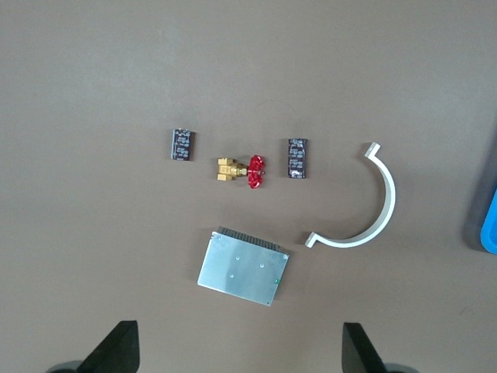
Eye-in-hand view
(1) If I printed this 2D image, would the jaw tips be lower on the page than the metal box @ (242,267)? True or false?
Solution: True.
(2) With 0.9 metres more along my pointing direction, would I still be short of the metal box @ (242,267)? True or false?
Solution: False.
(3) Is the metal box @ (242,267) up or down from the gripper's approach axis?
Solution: Down.
